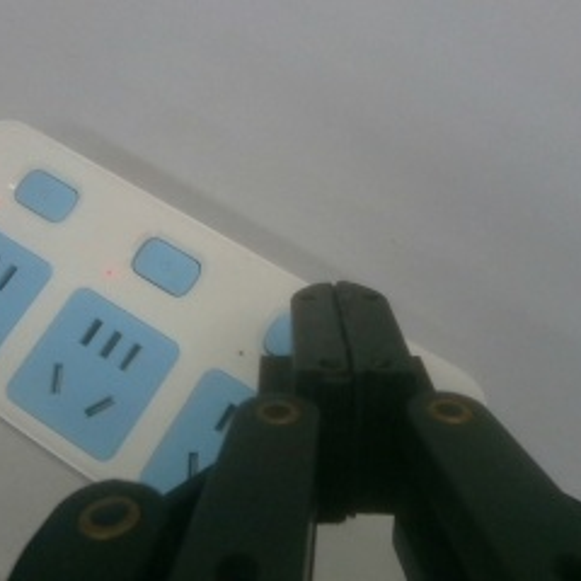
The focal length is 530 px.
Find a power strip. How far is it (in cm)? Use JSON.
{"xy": [93, 313], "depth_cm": 13.9}
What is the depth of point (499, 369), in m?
0.162
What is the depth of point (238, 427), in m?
0.069
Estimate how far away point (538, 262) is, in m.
0.171
